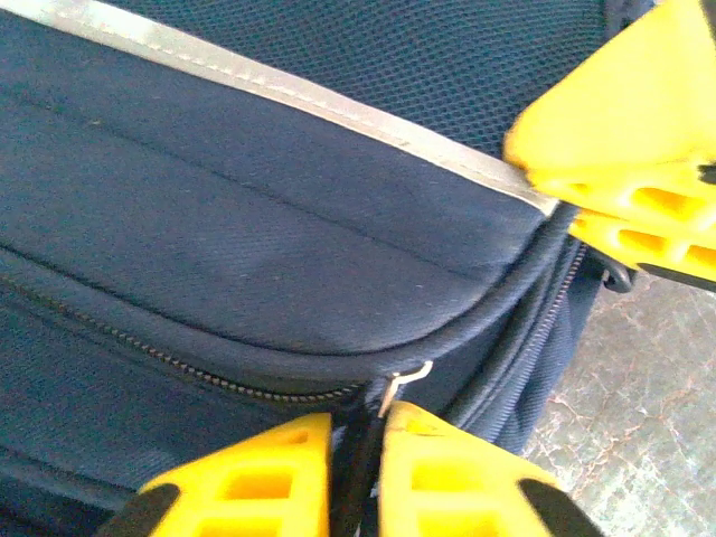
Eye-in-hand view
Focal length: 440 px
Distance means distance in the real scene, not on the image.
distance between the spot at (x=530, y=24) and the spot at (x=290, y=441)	10.4 centimetres
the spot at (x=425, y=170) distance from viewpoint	9.3 centimetres
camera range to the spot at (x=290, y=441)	7.7 centimetres
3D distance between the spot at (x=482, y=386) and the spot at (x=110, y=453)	8.7 centimetres
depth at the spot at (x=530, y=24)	10.1 centimetres
